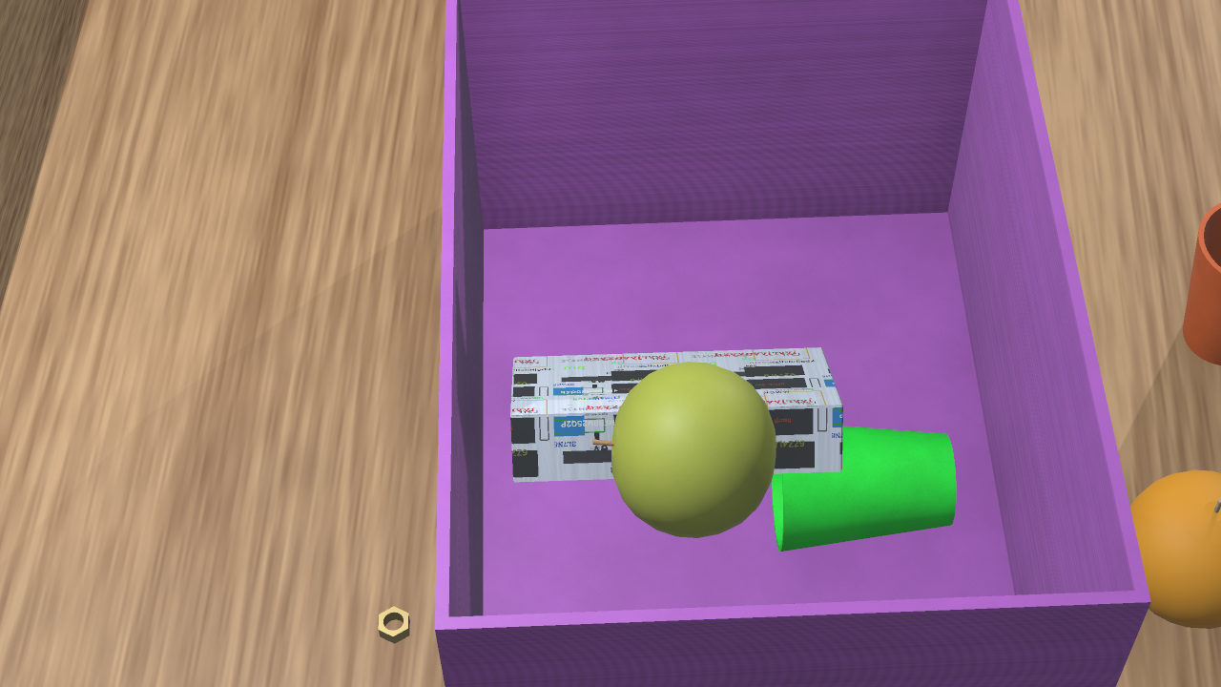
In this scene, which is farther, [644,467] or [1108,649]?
[644,467]

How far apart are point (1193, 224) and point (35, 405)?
2.327ft

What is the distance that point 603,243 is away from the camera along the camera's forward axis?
48.82 inches

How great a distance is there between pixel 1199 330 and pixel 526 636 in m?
0.512

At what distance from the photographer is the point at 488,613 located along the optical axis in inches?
42.90

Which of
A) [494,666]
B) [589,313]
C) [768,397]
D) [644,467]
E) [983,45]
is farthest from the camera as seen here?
[589,313]

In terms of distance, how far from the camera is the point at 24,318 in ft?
3.990

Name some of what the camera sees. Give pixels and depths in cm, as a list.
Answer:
- cup [868, 490]: 106.3 cm

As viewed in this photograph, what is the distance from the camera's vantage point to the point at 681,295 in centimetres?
121.6

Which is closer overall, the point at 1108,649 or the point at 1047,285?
the point at 1108,649

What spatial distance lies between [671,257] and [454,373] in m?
0.325

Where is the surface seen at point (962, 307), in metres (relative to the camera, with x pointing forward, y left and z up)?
(1.207, -0.211, 0.021)

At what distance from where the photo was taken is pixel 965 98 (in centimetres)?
116.8

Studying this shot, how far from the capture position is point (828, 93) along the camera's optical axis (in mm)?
1161

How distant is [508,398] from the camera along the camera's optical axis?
1173mm

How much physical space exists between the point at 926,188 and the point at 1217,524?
0.299 m

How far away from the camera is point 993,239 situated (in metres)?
1.113

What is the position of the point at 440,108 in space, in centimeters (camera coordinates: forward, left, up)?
(131.3, 11.1, 15.3)
